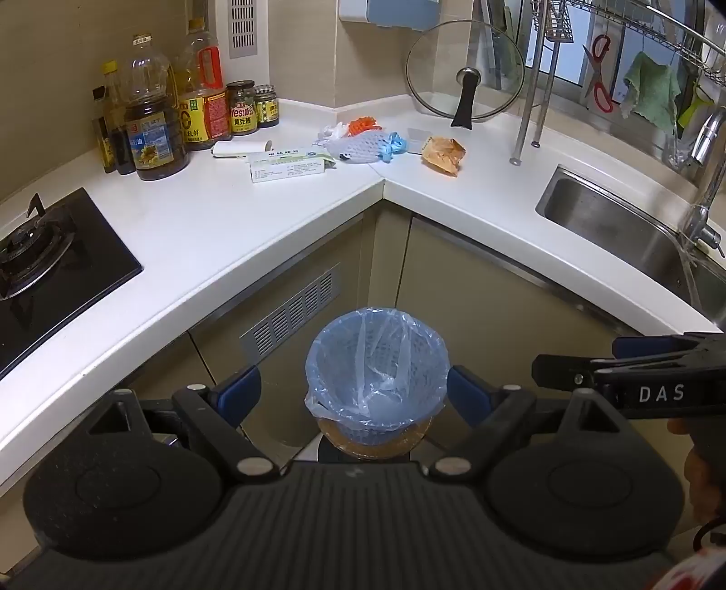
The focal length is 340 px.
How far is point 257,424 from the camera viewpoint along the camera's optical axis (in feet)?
2.02

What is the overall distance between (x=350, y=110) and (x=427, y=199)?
13.35 inches

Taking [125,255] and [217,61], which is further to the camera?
[217,61]

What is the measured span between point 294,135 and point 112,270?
49.7 centimetres

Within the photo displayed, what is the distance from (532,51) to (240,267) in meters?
1.09

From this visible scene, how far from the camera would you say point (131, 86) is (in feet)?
1.37

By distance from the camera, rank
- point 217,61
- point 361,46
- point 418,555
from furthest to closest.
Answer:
point 361,46, point 217,61, point 418,555

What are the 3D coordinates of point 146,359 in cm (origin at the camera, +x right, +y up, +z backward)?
(-22.3, -7.7, -31.0)

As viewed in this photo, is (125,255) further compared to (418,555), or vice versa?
(125,255)

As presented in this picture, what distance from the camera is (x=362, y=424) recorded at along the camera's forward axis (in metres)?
0.49

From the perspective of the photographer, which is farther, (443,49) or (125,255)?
(443,49)

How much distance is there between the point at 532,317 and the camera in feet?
1.66

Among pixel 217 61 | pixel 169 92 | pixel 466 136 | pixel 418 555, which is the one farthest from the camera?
pixel 466 136

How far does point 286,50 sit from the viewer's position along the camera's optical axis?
64.4 centimetres

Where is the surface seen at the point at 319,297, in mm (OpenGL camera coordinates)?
(-60, -16, -591)

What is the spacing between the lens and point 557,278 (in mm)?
426

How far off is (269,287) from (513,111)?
0.85 m

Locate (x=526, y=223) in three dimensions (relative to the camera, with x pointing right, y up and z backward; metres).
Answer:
(0.268, 0.101, -0.473)

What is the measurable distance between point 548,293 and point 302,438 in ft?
2.42

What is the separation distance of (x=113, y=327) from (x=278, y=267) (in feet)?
0.78

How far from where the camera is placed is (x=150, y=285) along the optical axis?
34.0 centimetres

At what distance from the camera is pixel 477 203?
500mm

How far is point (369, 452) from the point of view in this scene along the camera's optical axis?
0.64 meters
